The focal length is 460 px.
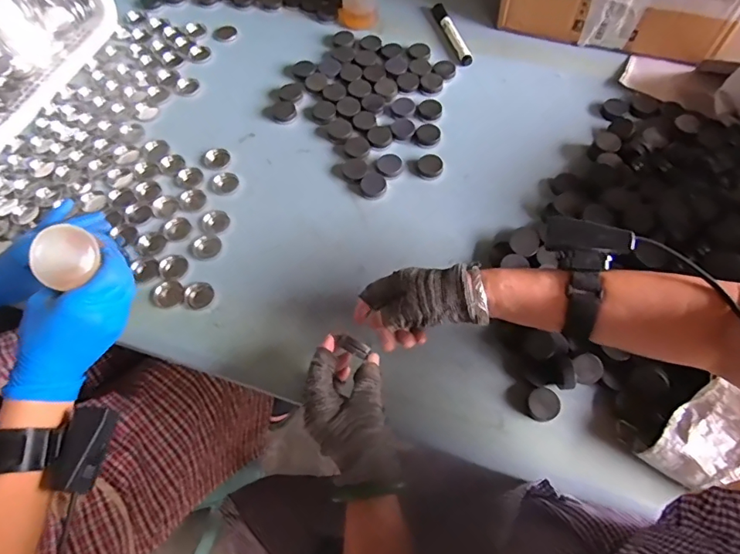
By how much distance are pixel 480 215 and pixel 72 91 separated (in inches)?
24.78

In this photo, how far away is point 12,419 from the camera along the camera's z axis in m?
0.395

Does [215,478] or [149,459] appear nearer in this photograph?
[149,459]

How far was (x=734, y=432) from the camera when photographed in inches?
16.47

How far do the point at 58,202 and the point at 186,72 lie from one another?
27.2 centimetres

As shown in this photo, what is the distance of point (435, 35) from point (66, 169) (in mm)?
576

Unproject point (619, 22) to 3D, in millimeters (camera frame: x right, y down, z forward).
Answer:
(362, -370, 672)

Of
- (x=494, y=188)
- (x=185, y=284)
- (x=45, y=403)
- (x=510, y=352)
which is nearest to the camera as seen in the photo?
(x=45, y=403)

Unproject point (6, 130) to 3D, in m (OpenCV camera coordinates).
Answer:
(-0.515, -0.208, 0.656)

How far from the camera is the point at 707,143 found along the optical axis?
58.8 centimetres

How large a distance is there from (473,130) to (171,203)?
1.373 ft

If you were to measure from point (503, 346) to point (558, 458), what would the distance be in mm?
122

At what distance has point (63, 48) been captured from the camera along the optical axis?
713 mm

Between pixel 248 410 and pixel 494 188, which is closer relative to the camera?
pixel 494 188

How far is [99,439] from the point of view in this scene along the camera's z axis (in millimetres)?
411

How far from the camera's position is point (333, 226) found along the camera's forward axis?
1.923ft

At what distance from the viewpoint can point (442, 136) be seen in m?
0.637

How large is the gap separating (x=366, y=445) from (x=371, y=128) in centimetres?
42.6

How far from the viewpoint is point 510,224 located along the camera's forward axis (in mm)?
581

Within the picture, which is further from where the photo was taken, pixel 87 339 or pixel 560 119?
pixel 560 119

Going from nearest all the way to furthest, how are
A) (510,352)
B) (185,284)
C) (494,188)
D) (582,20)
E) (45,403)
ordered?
(45,403), (510,352), (185,284), (494,188), (582,20)

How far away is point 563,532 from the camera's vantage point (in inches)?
15.22

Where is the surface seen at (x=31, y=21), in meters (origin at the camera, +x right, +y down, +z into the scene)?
(-0.506, -0.381, 0.691)
